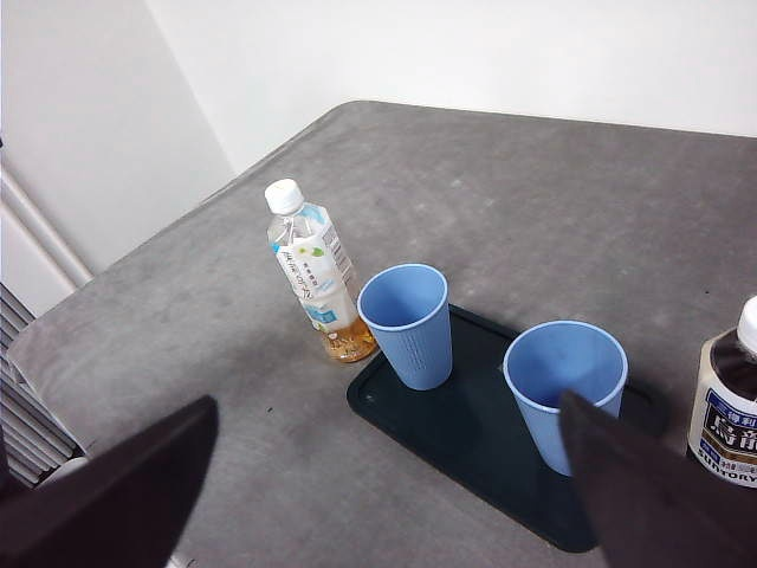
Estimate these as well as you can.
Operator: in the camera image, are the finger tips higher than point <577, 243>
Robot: No.
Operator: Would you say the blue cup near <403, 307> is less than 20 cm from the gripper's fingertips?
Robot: No.
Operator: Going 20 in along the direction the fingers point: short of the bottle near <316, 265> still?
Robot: No.
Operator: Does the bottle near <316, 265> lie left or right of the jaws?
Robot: Left.
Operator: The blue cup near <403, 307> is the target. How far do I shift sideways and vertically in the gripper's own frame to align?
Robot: Right by 1.6 cm and down by 13.9 cm.
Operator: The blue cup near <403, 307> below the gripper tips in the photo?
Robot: No.
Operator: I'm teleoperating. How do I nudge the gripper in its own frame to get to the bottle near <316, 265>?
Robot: Left by 6.4 cm, down by 8.6 cm and forward by 34.3 cm.
